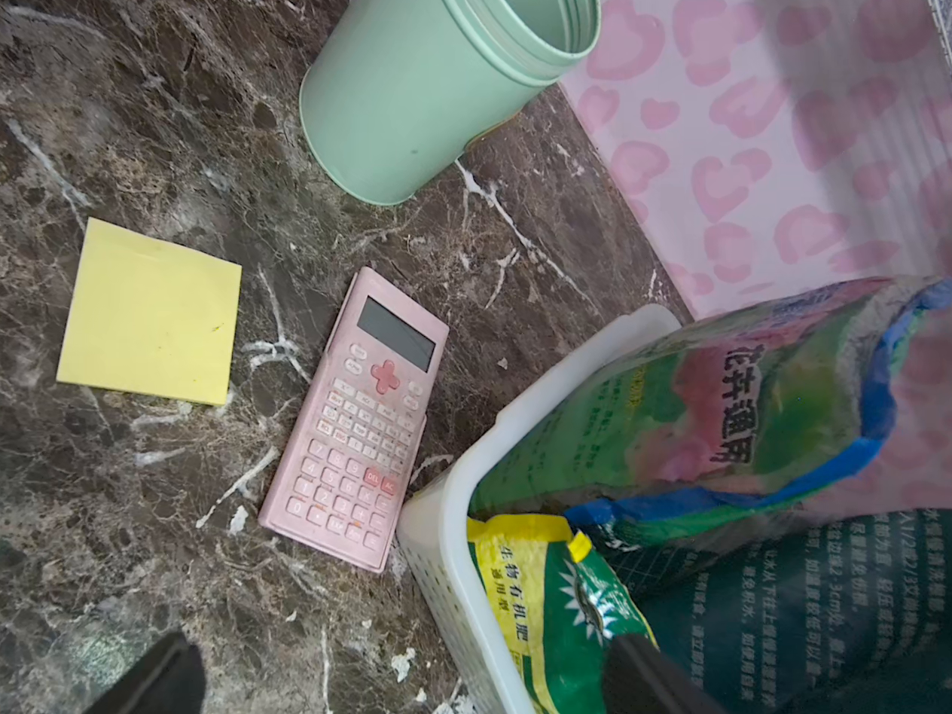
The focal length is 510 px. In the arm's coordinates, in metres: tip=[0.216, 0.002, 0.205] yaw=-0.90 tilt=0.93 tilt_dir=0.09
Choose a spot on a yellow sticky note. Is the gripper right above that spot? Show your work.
Yellow sticky note: pixel (151, 321)
Where the gripper would land: (169, 573)
Offset right in the picture ≈ -0.023 m
Offset up in the picture ≈ 0.114 m
Picture right, in the arm's axes = (cos(yaw), sin(yaw)) = (cos(-0.90), sin(-0.90)) = (0.622, -0.783)
Picture up, in the arm's axes = (-sin(yaw), cos(yaw)) = (0.783, 0.622)
Move = offset right × picture right + offset up × picture up = -0.023 × (0.622, -0.783) + 0.114 × (0.783, 0.622) = (0.075, 0.089) m
Goal = tip + move = (0.216, 0.002) + (0.075, 0.089) = (0.291, 0.091) m
Distance to move = √(0.075² + 0.089²) = 0.116 m
Lined up (within 0.02 m)? 0.116 ≥ 0.02, so no
